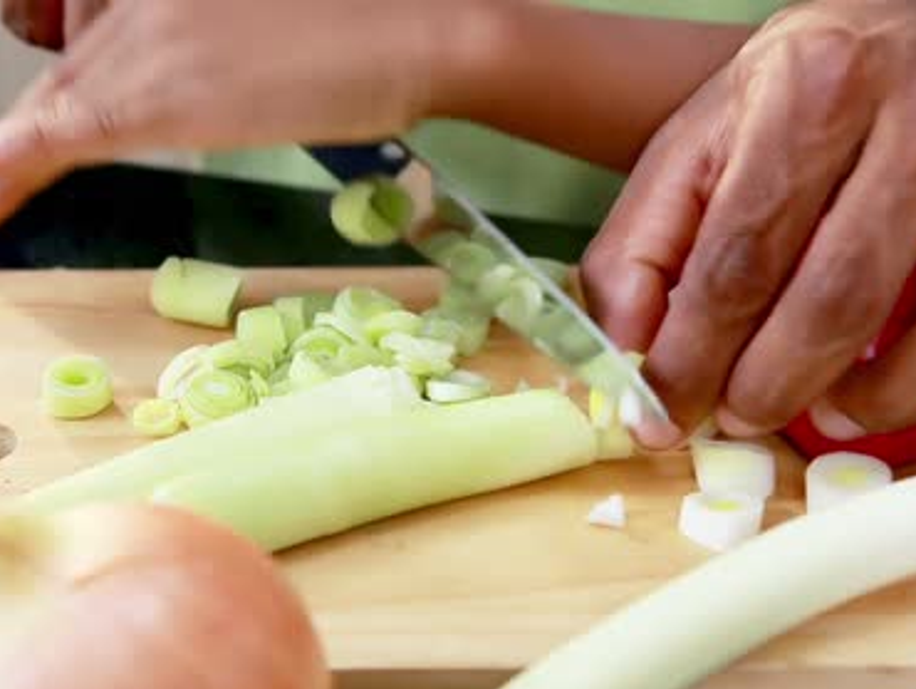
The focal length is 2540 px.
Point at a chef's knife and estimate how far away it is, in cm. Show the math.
Position in the image: (474, 224)
Edge pixels: (313, 147), (667, 417)
Size in pixels = sqrt((667 - 313)**2 + (417 - 147)**2) = 445 px
Real size ~ 11.4 cm
Depth = focal length * real size / size in pixels = 2540 * 11.4 / 445 = 65.1 cm
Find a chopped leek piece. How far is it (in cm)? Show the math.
Position in the image: (389, 467)
Edge pixels: (157, 501), (587, 427)
Size in pixels = sqrt((587 - 157)**2 + (501 - 427)**2) = 436 px
Real size ~ 10.7 cm
Depth = focal length * real size / size in pixels = 2540 * 10.7 / 436 = 62.3 cm
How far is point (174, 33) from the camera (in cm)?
64.5
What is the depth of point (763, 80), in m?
0.622
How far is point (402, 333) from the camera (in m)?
0.684
